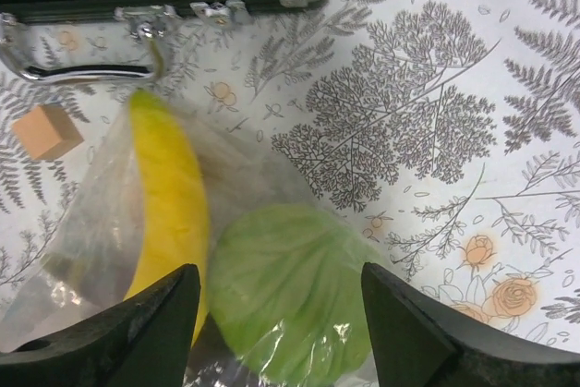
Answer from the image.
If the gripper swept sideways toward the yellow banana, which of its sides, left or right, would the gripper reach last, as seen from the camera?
left
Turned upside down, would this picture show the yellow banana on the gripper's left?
no
